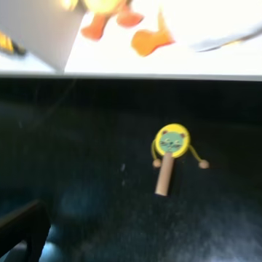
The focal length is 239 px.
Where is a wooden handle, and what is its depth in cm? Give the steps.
Position in the image: (164, 180)
Endpoints: (160, 195), (169, 153)
Span in pixels = √((169 - 160)² + (195 - 153)²) = 43 px
Physical span ≈ 6.1 cm
Depth = focal length × physical span / span in pixels = 239 × 6.1 / 43 = 33.9 cm
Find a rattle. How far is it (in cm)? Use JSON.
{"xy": [170, 156], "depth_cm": 34.4}
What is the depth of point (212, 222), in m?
0.307
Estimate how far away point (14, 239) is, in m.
0.074
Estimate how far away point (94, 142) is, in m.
0.414
